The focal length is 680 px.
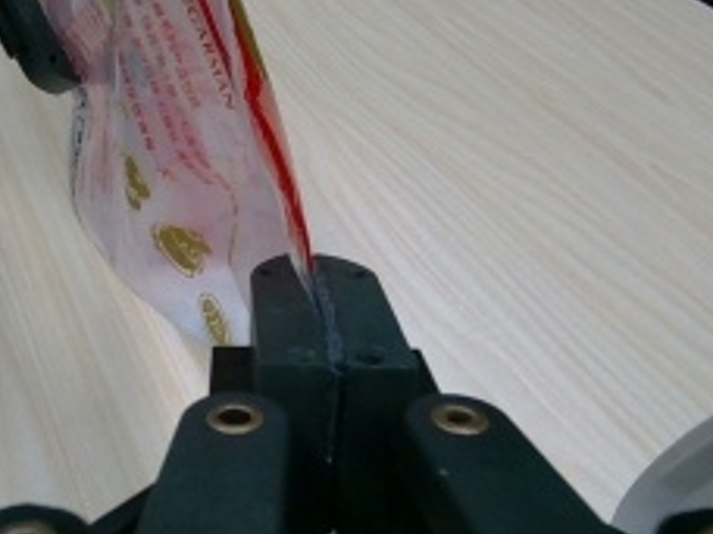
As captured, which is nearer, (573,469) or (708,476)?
(708,476)

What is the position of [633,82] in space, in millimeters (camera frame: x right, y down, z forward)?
(173, -118, 464)

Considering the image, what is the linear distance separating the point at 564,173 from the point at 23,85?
13.19 inches

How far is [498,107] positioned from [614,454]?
22.5 centimetres

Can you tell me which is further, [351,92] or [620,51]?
[620,51]

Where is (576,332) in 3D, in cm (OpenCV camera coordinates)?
(10.0, 3.0, 33.4)

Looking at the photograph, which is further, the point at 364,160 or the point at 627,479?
the point at 364,160

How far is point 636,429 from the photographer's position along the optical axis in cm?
30.5

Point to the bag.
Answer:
[192,129]

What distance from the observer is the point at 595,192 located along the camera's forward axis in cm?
39.5

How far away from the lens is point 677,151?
0.424m

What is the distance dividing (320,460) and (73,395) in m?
0.236

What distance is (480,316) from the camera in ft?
1.095

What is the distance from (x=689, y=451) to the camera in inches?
5.75

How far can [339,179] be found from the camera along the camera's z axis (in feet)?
1.259

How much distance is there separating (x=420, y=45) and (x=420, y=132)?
9.1 cm

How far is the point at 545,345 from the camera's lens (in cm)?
32.8

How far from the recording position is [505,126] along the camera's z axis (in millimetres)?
425
